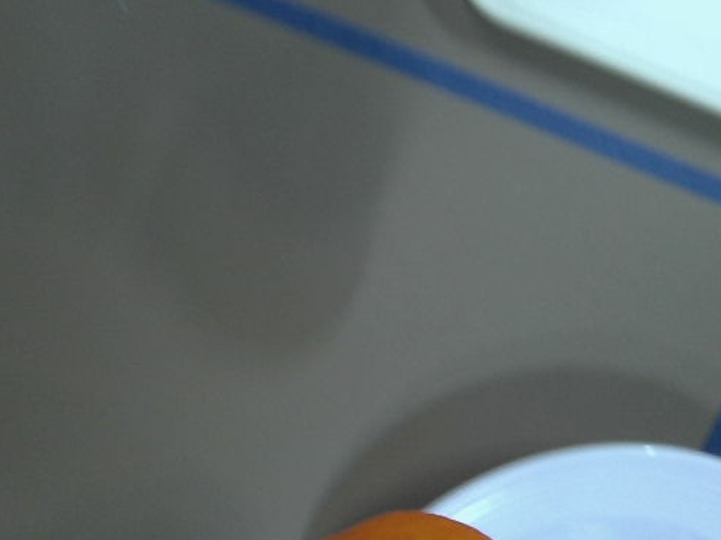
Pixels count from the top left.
Checking: how far is the point at [176, 214] from the point at [107, 435]? I need it in centimeters. Round it. Number only.
9
Checking: how far is the point at [312, 133] from the point at [360, 494]? I need it in centimeters. Round it. Number only.
14
Checking: how far is the point at [343, 363] from the point at [214, 178]? I need it in centimeters. Round it. Number only.
8
what is distance of the point at [428, 492] to the camera
I need it in centimeters. Round it. Number only.
26
What's the camera's distance to the point at [176, 214]? I need it in centimeters. Round it. Number only.
25
